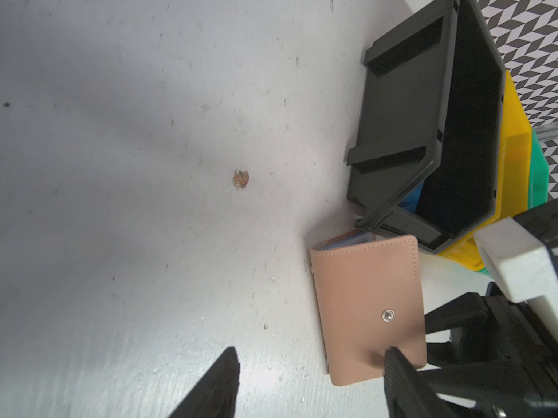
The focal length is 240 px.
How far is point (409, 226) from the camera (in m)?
0.208
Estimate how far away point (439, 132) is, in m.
0.157
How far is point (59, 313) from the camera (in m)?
0.107
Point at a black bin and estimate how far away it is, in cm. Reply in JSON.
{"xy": [429, 124], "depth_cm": 16.0}
